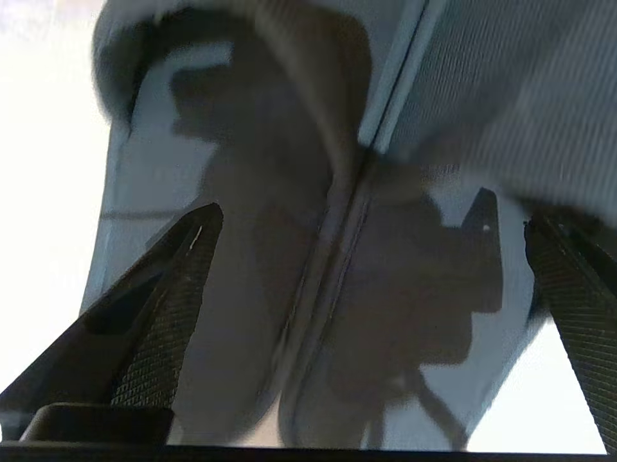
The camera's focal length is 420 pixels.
Input: camera to point (20, 201) distance pls
Tell me briefly.
Output: 6.8 in or so.
Input: does point (105, 132) exceed 3 in in distance from the camera
Output: Yes
Input: Distance, point (105, 132) to point (11, 274)? Tell me briefly.
Output: My estimate is 2.7 in.
